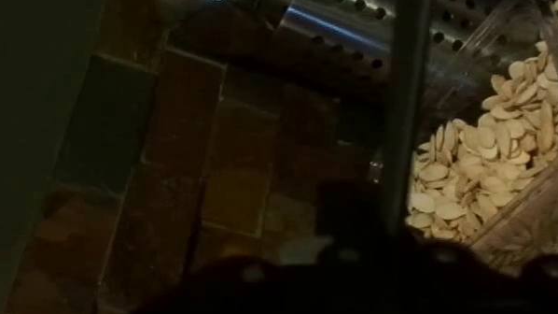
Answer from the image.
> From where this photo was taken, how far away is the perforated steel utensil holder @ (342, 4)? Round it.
I'd say 45 cm.
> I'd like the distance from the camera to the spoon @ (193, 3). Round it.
44 cm or so.
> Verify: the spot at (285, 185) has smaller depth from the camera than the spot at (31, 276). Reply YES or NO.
NO
